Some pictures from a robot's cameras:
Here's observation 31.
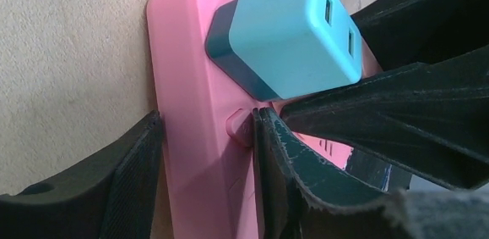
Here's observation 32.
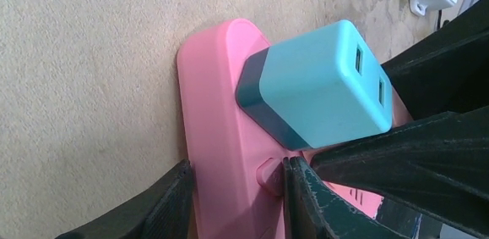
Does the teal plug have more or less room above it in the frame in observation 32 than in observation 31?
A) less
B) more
B) more
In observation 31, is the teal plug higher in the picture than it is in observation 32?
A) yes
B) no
A) yes
